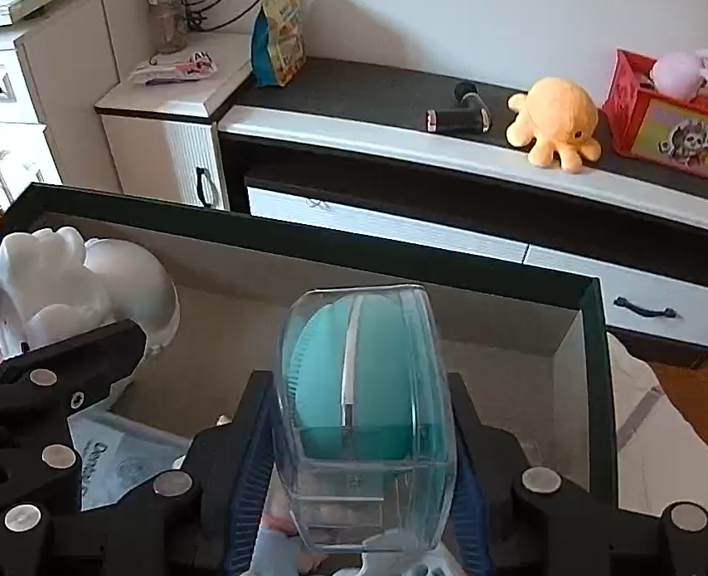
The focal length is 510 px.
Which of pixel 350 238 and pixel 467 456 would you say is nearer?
pixel 467 456

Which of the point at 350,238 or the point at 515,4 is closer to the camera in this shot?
the point at 350,238

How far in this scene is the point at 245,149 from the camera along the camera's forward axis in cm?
102.3

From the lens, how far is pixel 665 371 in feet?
3.473

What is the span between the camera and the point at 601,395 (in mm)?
164

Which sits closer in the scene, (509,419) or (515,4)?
(509,419)

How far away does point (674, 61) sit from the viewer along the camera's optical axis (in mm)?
820

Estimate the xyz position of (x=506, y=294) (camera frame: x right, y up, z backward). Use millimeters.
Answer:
(64, -3, -209)

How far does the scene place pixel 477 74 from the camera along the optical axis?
1.096 meters

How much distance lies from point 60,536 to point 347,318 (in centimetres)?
7.1

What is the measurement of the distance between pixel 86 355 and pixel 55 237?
0.139 feet

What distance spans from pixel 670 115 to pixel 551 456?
0.934 m

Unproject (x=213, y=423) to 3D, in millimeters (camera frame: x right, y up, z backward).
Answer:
(-59, -58, -205)

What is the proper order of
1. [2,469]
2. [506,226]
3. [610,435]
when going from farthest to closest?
1. [506,226]
2. [610,435]
3. [2,469]

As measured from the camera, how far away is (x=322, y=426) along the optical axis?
93mm

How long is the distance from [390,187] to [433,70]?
371 millimetres

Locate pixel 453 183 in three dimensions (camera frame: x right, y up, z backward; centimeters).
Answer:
(19.1, 20.1, -96.1)

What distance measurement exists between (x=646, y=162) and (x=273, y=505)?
1.042 metres

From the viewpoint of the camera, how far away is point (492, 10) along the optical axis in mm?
976

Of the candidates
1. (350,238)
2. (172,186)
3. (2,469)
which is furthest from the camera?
(172,186)

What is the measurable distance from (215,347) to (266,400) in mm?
135

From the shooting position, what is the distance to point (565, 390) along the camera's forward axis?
0.201 meters

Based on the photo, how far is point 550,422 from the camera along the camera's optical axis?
0.207 meters
